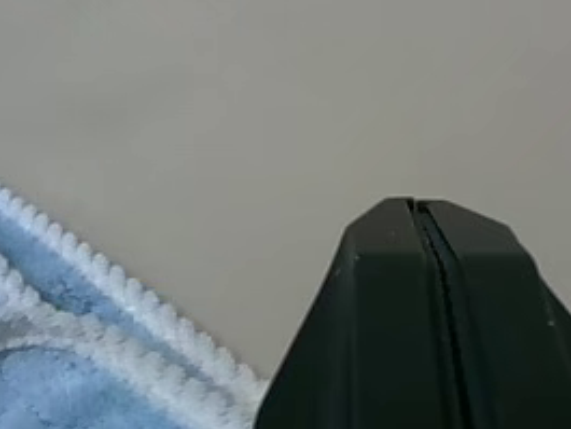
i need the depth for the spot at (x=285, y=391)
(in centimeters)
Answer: Around 7.0 centimeters.
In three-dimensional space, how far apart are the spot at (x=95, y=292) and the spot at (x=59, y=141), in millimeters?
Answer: Around 79 millimeters.
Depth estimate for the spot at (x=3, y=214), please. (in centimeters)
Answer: Around 23.7 centimeters.
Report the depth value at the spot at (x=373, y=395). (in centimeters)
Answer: Around 6.3 centimeters.
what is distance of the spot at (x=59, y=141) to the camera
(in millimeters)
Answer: Around 270 millimeters.
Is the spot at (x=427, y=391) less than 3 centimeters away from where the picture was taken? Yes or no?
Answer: No.
